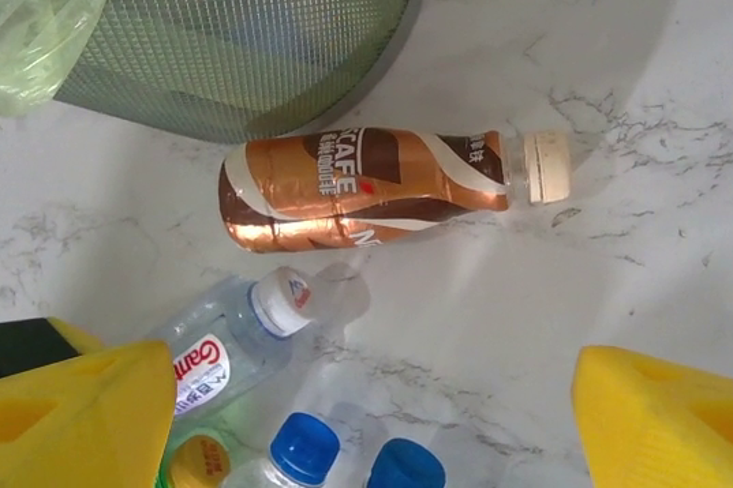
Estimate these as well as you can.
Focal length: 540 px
**With x growing to the right, is centre_x minus the red-label bottle at pixel (214, 351)'s x greater than zero?**
Yes.

**To hold on to the red-label bottle at pixel (214, 351) with a single half-width crop, which side should I cut away, right or left?**
Right.

